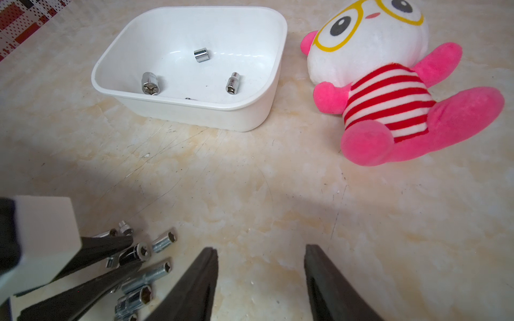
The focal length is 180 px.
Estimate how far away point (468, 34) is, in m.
0.27
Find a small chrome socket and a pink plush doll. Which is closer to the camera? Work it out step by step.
Small chrome socket: pixel (233, 85), depth ≈ 26.5 cm
Pink plush doll: pixel (372, 76), depth ≈ 17.3 cm
Comparison: 17.3 < 26.5
Answer: pink plush doll
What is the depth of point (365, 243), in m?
0.18
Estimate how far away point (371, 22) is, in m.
0.18
